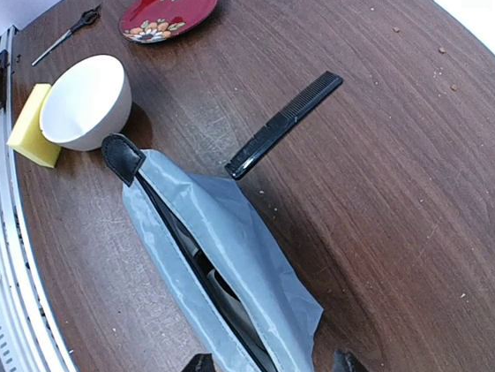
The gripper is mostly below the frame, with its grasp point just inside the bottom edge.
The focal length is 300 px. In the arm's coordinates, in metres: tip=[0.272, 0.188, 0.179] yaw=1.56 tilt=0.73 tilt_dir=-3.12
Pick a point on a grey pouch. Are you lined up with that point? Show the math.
Grey pouch: at (225, 270)
Spot straight below the gripper: (276, 341)
Gap right in the image ≈ -0.030 m
Gap up in the image ≈ 0.044 m
Image right, in the arm's axes = (cos(yaw), sin(yaw)) = (cos(1.56), sin(1.56)) = (0.011, 1.000)
Image up, in the arm's axes = (-sin(yaw), cos(yaw)) = (-1.000, 0.011)
Move = gap right * image right + gap up * image up = -0.030 * (0.011, 1.000) + 0.044 * (-1.000, 0.011) = (-0.044, -0.030) m
New position = tip + move = (0.272, 0.188) + (-0.044, -0.030) = (0.228, 0.158) m
Distance to move = sqrt((-0.044)^2 + (-0.030)^2) = 0.053 m
Lined up (within 0.02 m)? 0.053 >= 0.02, so no
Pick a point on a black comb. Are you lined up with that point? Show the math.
Black comb: at (323, 86)
Spot straight below the gripper: (276, 341)
Gap right in the image ≈ 0.057 m
Gap up in the image ≈ 0.255 m
Image right, in the arm's axes = (cos(yaw), sin(yaw)) = (cos(1.56), sin(1.56)) = (0.011, 1.000)
Image up, in the arm's axes = (-sin(yaw), cos(yaw)) = (-1.000, 0.011)
Move = gap right * image right + gap up * image up = 0.057 * (0.011, 1.000) + 0.255 * (-1.000, 0.011) = (-0.254, 0.060) m
New position = tip + move = (0.272, 0.188) + (-0.254, 0.060) = (0.018, 0.248) m
Distance to move = sqrt((-0.254)^2 + 0.060^2) = 0.261 m
Lined up (within 0.02 m)? 0.261 >= 0.02, so no
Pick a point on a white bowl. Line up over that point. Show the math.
White bowl: at (88, 102)
Spot straight below the gripper: (276, 341)
Gap right in the image ≈ -0.228 m
Gap up in the image ≈ 0.247 m
Image right, in the arm's axes = (cos(yaw), sin(yaw)) = (cos(1.56), sin(1.56)) = (0.011, 1.000)
Image up, in the arm's axes = (-sin(yaw), cos(yaw)) = (-1.000, 0.011)
Move = gap right * image right + gap up * image up = -0.228 * (0.011, 1.000) + 0.247 * (-1.000, 0.011) = (-0.250, -0.225) m
New position = tip + move = (0.272, 0.188) + (-0.250, -0.225) = (0.022, -0.037) m
Distance to move = sqrt((-0.250)^2 + (-0.225)^2) = 0.336 m
Already lined up (within 0.02 m)? 0.336 >= 0.02, so no
